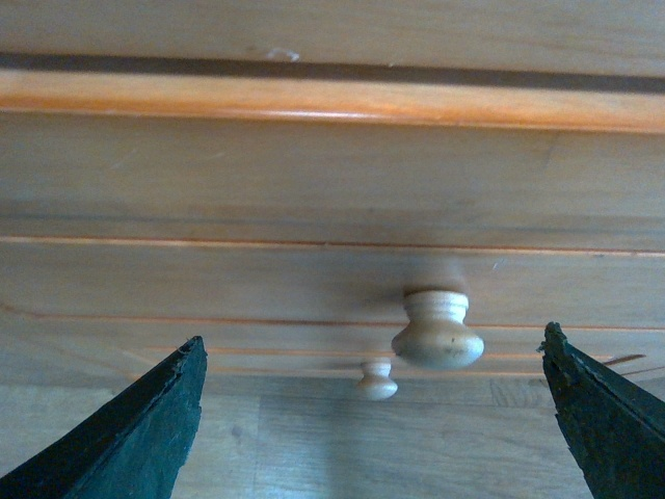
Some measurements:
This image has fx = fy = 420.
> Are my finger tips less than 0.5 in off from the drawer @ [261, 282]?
No.
